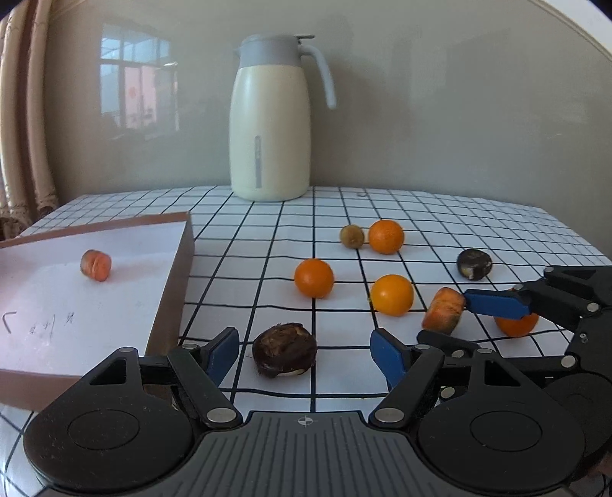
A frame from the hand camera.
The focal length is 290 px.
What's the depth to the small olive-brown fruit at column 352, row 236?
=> 30.4 centimeters.
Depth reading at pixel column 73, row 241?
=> 25.4 centimeters.
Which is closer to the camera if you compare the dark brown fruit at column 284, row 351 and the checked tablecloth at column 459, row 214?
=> The dark brown fruit.
